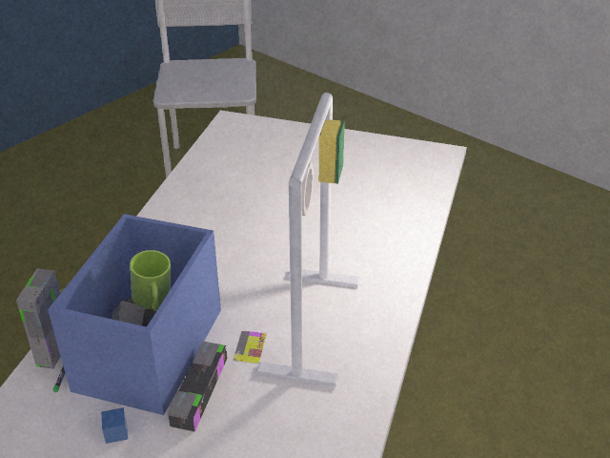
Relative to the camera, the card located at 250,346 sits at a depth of 5.4 feet.
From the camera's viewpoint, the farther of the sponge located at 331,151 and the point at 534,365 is the point at 534,365.
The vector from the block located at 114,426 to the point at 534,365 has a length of 5.8 feet.
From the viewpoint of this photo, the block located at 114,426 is 4.7 feet away.
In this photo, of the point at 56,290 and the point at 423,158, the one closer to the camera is the point at 56,290.
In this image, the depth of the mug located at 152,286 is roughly 4.9 feet.
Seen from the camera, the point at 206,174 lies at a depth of 7.0 feet.
